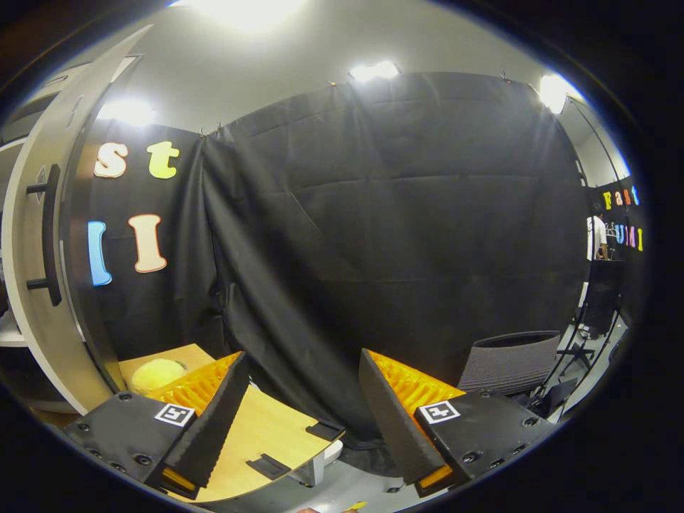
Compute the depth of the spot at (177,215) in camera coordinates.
0.940 m
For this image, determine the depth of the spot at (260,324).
0.901 m
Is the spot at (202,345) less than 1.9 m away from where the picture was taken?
yes
